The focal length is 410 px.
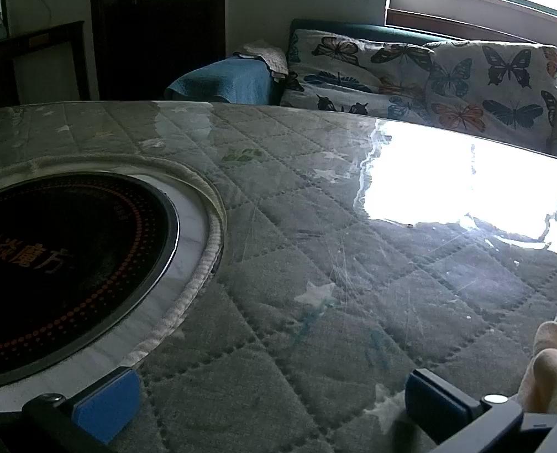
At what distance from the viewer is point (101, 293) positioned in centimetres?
20.8

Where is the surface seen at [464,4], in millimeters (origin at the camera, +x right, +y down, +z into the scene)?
(1075, -1329, 2002)

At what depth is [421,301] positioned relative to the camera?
0.201 metres

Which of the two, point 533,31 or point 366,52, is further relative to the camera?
point 533,31

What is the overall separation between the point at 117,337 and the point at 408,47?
1.676 metres

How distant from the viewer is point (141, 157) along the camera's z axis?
14.18 inches

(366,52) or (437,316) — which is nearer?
(437,316)

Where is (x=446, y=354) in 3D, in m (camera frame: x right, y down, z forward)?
(0.076, 0.056, 0.170)

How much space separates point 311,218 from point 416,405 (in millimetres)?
161

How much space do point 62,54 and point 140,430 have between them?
270.9cm

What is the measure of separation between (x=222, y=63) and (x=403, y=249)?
1.397 meters

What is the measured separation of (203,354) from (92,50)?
2562 millimetres

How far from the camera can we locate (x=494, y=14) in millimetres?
1966

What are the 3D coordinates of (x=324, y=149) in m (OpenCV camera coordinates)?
(0.042, -0.072, 0.376)

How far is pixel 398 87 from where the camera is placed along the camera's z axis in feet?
5.138

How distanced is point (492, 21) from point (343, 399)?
100.76 inches

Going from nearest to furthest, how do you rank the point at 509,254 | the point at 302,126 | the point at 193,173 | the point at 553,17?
the point at 509,254
the point at 193,173
the point at 302,126
the point at 553,17

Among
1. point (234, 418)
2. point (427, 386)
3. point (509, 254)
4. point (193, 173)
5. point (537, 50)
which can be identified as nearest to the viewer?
point (427, 386)

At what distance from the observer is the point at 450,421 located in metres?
0.097

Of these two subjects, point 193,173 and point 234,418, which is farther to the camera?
point 193,173

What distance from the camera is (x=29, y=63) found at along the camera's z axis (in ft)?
7.477

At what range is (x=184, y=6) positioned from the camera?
2.128 meters

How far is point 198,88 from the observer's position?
124.0cm
